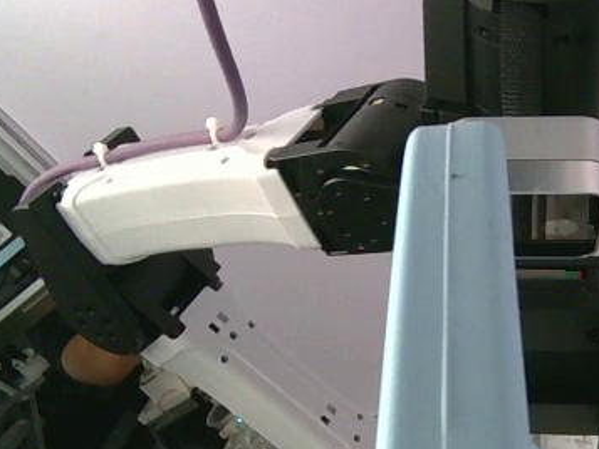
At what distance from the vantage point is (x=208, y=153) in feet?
1.29

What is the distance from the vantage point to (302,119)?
36.6 centimetres

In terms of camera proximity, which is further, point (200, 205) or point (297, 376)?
point (297, 376)

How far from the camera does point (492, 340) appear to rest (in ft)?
0.26

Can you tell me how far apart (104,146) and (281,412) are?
0.689 ft

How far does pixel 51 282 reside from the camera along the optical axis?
1.615 ft

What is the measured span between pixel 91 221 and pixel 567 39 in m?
0.31

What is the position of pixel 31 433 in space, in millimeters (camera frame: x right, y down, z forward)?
(-1180, 949, 3500)

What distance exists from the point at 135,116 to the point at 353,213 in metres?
0.54

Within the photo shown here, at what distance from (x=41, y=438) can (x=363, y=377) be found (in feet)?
9.80

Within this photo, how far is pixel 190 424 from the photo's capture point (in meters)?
1.56

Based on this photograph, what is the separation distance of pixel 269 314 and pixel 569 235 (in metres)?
0.73

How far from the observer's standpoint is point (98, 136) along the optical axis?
84.9 centimetres

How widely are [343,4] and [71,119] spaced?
1.067 feet

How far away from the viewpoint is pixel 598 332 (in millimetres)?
204

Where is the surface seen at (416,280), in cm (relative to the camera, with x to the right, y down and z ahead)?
(1.5, 0.7, 8.9)

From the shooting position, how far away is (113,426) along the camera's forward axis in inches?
147.33

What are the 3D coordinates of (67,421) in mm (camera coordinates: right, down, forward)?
(-1072, 944, 3662)

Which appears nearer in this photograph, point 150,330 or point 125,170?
point 125,170

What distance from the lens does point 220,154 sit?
0.39 metres

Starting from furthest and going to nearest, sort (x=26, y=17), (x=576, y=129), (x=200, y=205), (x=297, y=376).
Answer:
1. (x=26, y=17)
2. (x=297, y=376)
3. (x=200, y=205)
4. (x=576, y=129)

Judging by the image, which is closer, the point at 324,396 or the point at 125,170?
the point at 125,170

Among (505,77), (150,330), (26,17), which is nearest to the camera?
(505,77)
